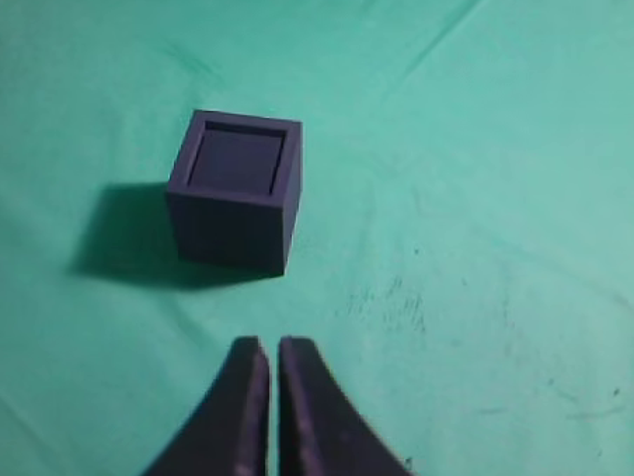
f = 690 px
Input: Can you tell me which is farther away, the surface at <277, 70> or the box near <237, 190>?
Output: the surface at <277, 70>
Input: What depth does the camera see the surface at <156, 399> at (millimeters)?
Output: 455 mm
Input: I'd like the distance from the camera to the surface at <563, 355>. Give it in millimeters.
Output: 484 mm
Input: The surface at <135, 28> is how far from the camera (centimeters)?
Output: 69.1 cm
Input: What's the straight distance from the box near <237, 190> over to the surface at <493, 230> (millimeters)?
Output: 211 mm
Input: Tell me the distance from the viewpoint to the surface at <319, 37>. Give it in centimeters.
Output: 68.7 cm
